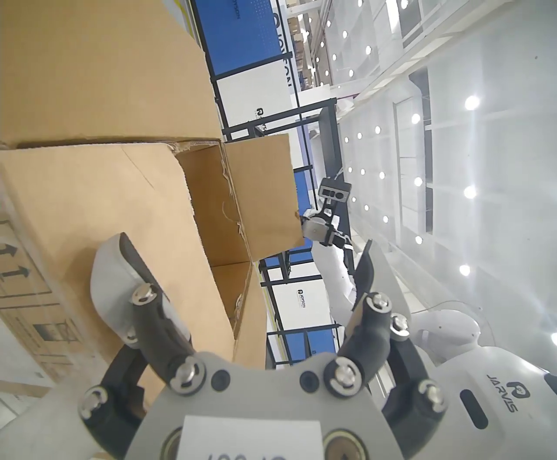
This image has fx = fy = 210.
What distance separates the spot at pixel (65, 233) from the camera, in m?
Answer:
roughly 0.079 m
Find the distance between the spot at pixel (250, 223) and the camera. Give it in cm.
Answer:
roughly 41.9 cm
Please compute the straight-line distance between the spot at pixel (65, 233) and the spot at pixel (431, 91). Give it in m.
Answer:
roughly 6.352 m
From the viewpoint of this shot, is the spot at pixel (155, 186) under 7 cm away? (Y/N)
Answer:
N
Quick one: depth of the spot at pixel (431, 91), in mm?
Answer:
roughly 4230 mm
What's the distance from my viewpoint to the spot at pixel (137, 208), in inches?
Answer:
roughly 4.8 in
